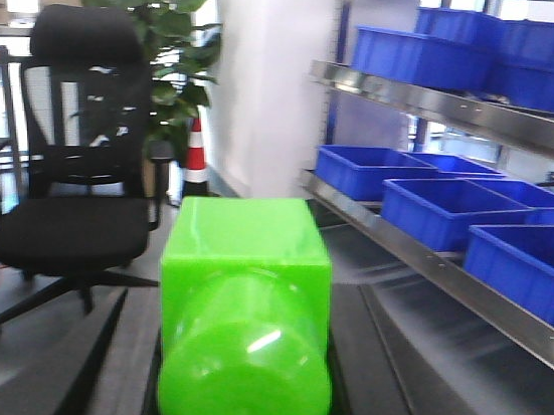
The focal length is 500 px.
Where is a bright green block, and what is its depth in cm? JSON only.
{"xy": [245, 248], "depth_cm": 9.0}
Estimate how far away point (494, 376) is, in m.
1.633
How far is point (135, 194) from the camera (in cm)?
190.4
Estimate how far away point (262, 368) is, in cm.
7.5
